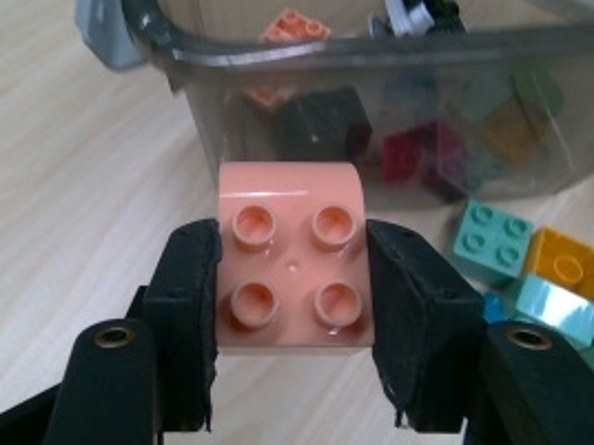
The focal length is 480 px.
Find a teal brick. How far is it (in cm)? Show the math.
Location: (493, 237)
Edge pixels: (480, 280), (502, 212)
Apparent size = √((502 − 480)² + (280 − 212)²) = 71 px
Real size ≈ 3.4 cm
Depth = focal length × real size / apparent size = 480 × 3.4 / 71 = 23.0 cm
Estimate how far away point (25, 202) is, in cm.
26.4
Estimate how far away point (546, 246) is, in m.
0.226
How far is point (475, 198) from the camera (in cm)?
24.6
